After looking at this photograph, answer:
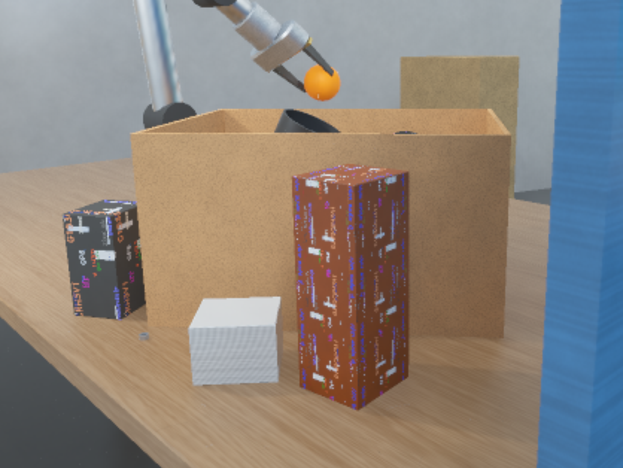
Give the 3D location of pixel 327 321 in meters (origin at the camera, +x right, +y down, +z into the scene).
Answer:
(0.014, 0.076, 0.583)

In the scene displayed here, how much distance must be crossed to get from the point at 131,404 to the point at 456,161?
15.09 inches

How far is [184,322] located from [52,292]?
0.766 feet

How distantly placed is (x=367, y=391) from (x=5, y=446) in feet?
5.891

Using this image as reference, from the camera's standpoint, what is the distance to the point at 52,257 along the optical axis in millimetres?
1061

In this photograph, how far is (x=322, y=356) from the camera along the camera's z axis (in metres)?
0.597

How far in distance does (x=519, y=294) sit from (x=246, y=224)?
0.358m

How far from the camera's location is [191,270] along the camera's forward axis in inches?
29.72

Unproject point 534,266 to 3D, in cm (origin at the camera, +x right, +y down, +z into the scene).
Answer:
(31.8, 4.6, 92.9)

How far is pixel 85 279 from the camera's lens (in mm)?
805

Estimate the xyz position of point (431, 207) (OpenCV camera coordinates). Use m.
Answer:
(0.125, -0.027, 0.683)

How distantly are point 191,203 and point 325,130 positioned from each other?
0.874 feet

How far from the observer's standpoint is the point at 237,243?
73.6cm

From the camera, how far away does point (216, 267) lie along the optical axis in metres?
0.748

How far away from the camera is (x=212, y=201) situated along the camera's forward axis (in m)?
0.728

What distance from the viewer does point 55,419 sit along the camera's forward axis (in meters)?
2.174

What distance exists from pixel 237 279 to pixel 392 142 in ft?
0.756

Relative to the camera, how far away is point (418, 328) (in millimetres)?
722
